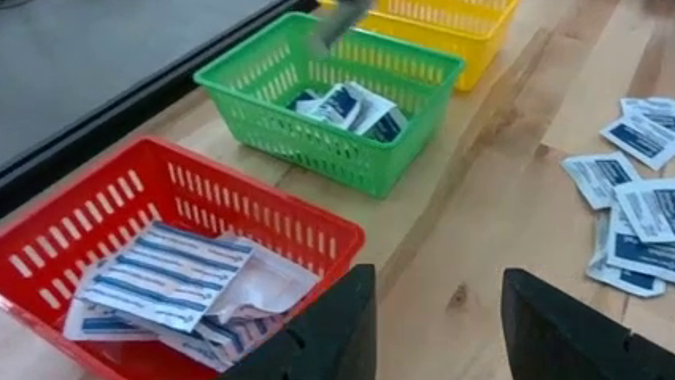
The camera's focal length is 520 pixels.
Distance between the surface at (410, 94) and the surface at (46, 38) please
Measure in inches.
98.3 inches.

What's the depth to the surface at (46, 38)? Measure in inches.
95.2 inches.

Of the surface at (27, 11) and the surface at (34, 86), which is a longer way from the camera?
The surface at (27, 11).

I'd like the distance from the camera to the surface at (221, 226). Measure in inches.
12.1 inches.

